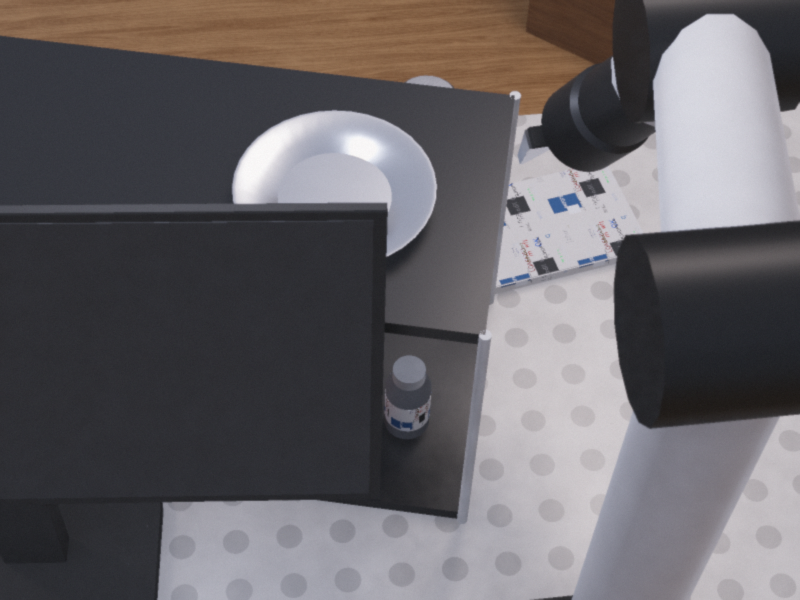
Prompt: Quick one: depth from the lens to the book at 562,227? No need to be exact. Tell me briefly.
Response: The book at 562,227 sits about 1.6 m away.

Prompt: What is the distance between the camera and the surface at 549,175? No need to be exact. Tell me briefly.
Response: Roughly 1.6 m from the viewpoint.

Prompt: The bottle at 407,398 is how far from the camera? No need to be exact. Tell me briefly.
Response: Around 1.4 m.

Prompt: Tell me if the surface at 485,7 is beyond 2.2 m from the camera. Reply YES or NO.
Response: YES

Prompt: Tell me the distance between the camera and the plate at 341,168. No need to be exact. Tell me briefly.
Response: Close to 1.2 m.

